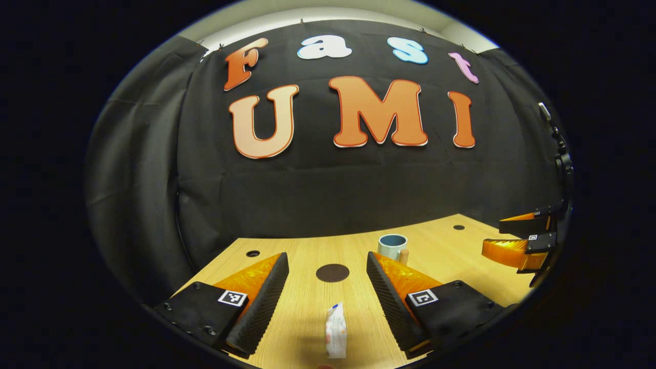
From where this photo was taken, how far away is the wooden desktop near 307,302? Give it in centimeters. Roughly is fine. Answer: 26 cm
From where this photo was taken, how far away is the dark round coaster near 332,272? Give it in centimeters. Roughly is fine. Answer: 37 cm
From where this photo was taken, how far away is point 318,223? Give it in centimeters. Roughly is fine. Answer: 59 cm
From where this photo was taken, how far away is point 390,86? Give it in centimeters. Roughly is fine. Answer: 47 cm
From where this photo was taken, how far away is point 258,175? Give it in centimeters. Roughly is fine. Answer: 56 cm
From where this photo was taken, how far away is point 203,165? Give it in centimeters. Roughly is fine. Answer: 54 cm
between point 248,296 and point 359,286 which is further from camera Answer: Point 359,286
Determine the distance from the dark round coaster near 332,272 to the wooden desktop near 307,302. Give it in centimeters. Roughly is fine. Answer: 12 cm
